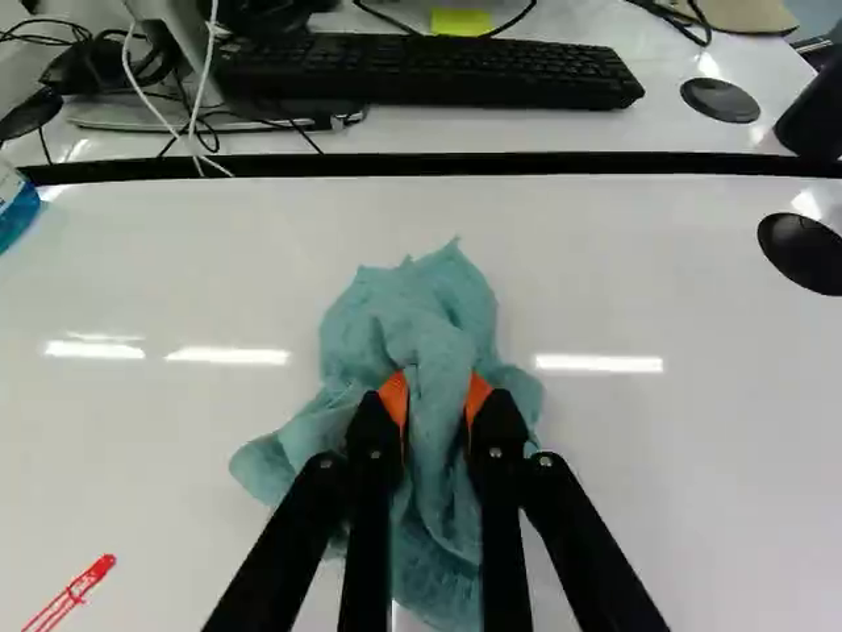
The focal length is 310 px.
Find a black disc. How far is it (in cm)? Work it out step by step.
Position in the image: (715, 98)
Edges: (682, 87), (759, 113)
Size in pixels = sqrt((759 - 682)^2 + (113 - 87)^2) = 81 px
Actual size ≈ 8.9 cm
Distance from the camera = focal length * actual size / size in pixels = 310 * 8.9 / 81 = 34.1 cm
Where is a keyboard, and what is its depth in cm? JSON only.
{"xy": [370, 69], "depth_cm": 31.6}
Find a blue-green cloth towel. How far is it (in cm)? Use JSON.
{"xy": [419, 316], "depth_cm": 18.3}
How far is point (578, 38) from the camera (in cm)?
40.9
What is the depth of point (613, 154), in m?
0.308
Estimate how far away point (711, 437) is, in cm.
19.2
